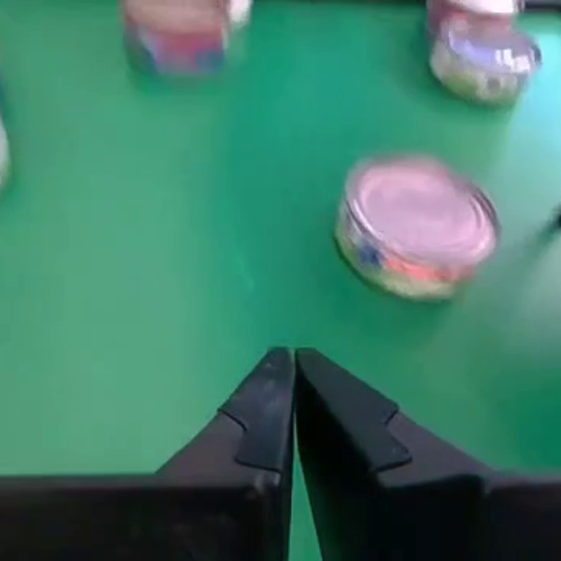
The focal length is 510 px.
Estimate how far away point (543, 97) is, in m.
0.448
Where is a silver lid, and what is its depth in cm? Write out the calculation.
Pixel: (416, 223)
Edge pixels: (349, 206), (495, 215)
Apparent size = sqrt((495 - 349)**2 + (215 - 206)**2) = 146 px
Real size ~ 8.3 cm
Depth = focal length * real size / apparent size = 510 * 8.3 / 146 = 29.0 cm
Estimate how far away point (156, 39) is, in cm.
38.0
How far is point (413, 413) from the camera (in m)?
0.239
